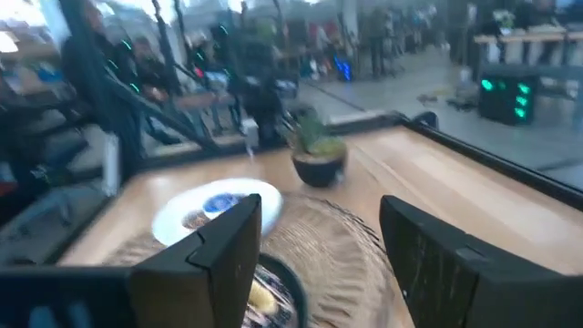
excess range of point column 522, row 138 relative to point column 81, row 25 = 2162 millimeters
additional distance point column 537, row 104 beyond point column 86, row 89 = 2476 millimeters
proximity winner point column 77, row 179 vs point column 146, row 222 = Point column 146, row 222
